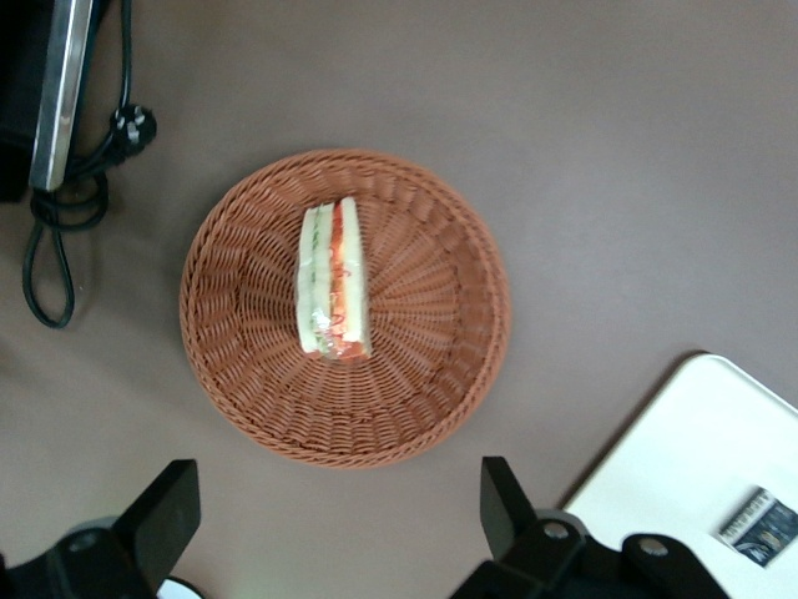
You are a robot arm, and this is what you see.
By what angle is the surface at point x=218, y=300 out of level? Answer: 60°
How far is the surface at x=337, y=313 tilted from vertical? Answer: 52°
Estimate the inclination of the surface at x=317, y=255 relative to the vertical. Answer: 38°
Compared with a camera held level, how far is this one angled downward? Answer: 78°
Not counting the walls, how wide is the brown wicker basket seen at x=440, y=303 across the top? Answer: 274 mm
